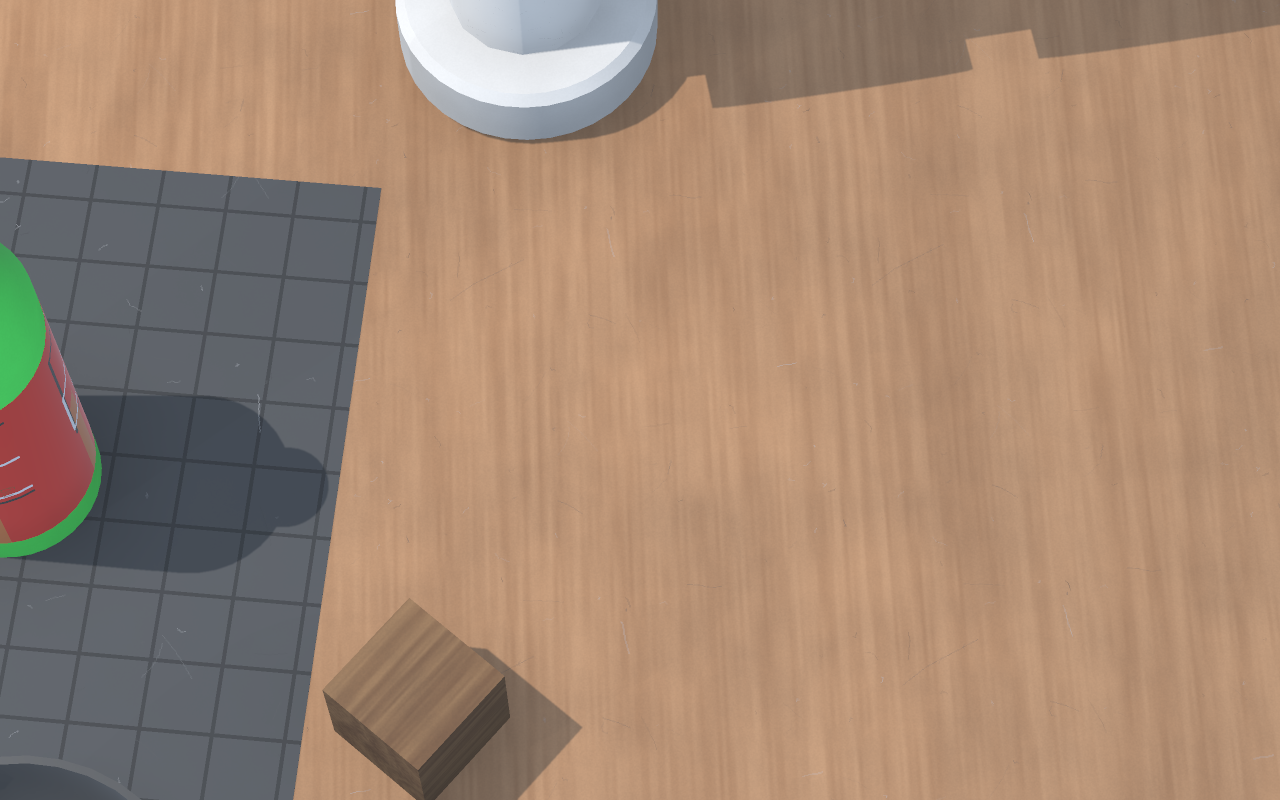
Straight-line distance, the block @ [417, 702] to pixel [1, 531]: 0.18 m.
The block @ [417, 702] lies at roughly 1.17 m from the camera.
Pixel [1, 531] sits 1.22 m from the camera.
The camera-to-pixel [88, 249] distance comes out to 1.30 m.
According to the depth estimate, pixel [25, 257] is 1.30 m from the camera.
